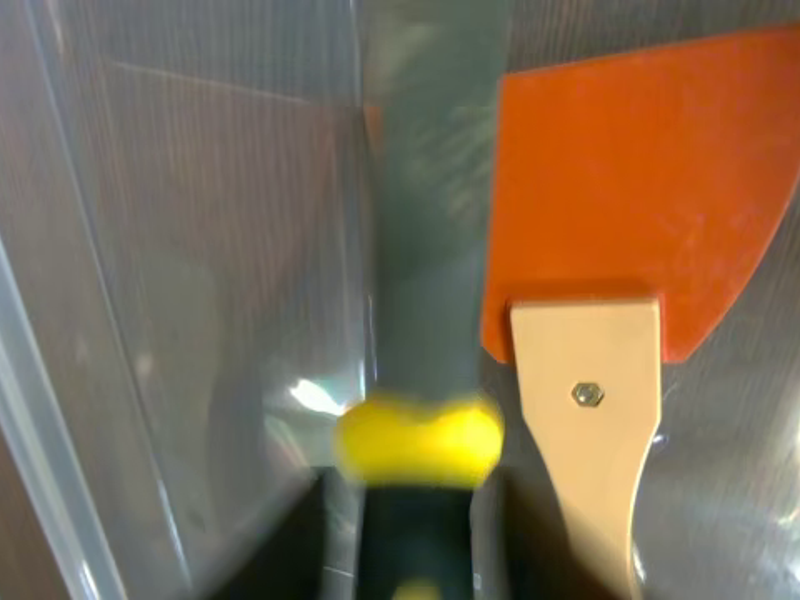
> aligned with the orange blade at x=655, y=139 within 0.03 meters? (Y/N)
N
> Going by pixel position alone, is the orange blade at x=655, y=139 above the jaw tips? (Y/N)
Y
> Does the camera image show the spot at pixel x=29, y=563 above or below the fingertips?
below
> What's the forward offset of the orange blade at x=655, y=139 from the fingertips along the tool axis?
approx. 0.043 meters
